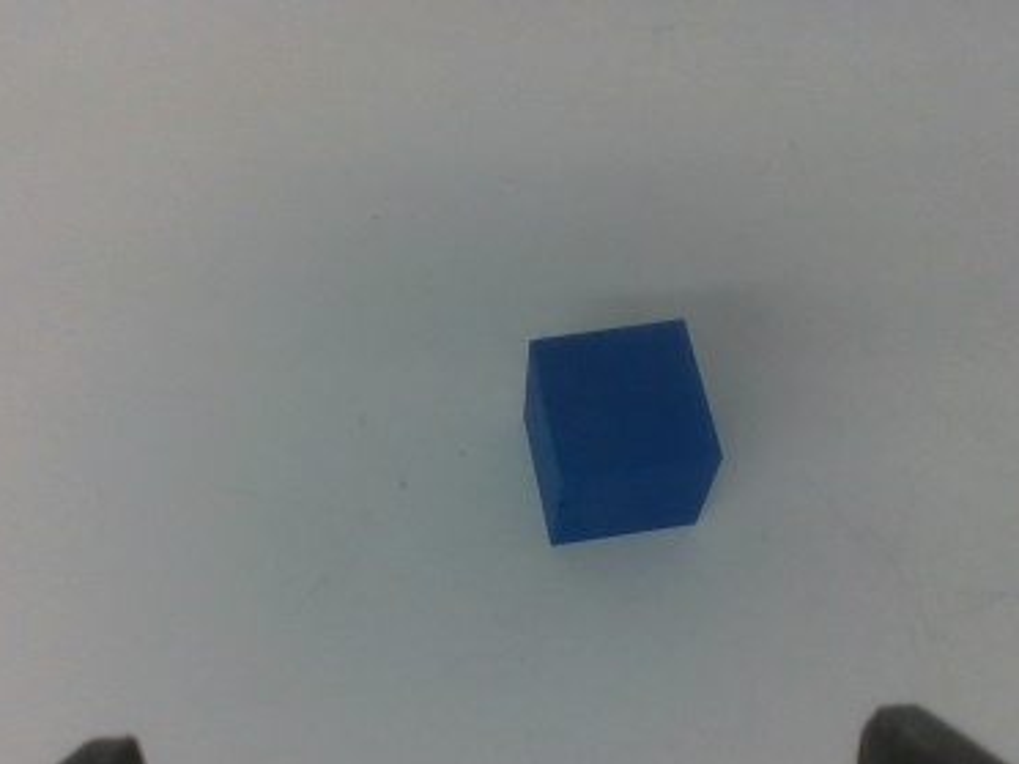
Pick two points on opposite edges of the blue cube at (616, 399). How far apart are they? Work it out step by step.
Physical span ≈ 6.6 cm
Opposite edges: (606, 328), (637, 531)
Apparent span = √((637 − 606)² + (531 − 328)²) = 205 px
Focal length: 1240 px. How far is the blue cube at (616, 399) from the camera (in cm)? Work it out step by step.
Depth = focal length × physical span ÷ apparent span = 1240 × 6.6 ÷ 205 = 39.9 cm
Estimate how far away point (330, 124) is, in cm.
48.6
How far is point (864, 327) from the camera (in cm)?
44.1
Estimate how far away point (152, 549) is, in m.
0.409
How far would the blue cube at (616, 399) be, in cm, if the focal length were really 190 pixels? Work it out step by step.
Depth = focal length × physical span ÷ apparent span = 190 × 6.6 ÷ 205 = 6.1 cm
